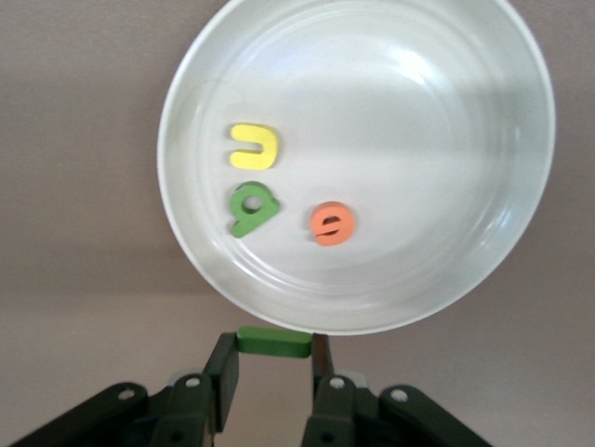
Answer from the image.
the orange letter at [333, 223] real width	25 mm
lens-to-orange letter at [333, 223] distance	209 mm
